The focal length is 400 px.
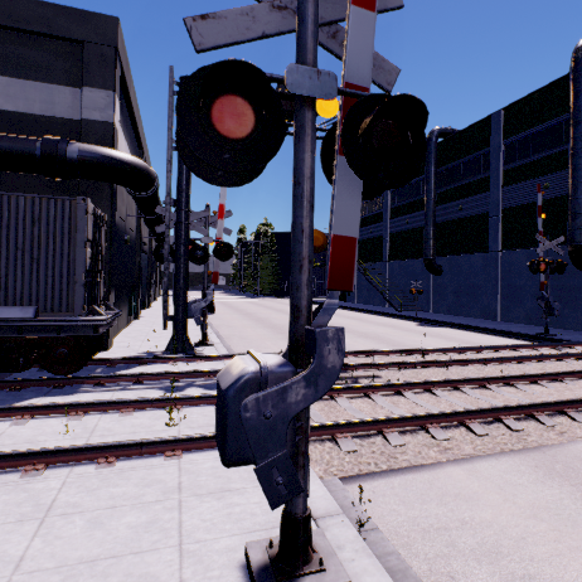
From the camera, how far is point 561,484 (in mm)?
5231

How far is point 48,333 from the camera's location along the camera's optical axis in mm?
9037

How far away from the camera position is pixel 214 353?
13.4 meters

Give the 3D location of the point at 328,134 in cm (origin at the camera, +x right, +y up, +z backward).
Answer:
(34, 139, -352)

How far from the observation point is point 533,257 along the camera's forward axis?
24.7 meters

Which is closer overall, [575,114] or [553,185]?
[575,114]

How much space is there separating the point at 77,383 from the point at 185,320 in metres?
4.33

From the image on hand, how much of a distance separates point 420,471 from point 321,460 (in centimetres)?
139

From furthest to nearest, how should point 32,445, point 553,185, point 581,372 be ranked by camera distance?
1. point 553,185
2. point 581,372
3. point 32,445

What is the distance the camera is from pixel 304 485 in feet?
10.5

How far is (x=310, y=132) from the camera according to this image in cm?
315

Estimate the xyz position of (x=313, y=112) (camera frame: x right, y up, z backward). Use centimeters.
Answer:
(18, 142, -315)

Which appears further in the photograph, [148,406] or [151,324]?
[151,324]

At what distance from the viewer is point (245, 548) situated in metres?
3.53

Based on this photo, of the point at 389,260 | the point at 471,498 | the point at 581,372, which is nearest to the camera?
the point at 471,498

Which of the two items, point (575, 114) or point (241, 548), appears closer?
point (241, 548)

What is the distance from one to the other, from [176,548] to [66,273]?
7222mm

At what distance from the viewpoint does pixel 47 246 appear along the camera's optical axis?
357 inches

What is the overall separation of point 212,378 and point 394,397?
432 cm

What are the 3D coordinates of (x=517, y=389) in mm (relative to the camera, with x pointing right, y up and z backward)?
(5494, -2389, -9472)

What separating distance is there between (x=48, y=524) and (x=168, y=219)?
9.85 metres

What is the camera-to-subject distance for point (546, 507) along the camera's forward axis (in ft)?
15.4

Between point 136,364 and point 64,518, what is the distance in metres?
7.64
